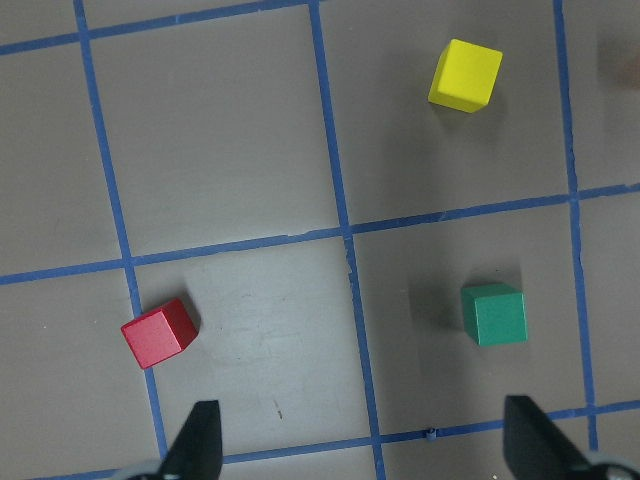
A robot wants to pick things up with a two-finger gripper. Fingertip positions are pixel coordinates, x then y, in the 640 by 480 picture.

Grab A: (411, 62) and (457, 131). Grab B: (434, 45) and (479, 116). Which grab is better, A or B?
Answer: B

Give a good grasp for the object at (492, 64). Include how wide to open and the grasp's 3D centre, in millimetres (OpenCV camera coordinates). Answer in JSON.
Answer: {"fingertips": [[425, 70], [495, 90]], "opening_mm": 71, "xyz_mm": [129, -155, 458]}

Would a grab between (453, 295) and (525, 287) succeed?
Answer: Yes

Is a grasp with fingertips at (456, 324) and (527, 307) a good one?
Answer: Yes

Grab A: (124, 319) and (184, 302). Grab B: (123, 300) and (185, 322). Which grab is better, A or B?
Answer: A

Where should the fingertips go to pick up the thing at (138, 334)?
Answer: [[137, 294], [185, 362]]

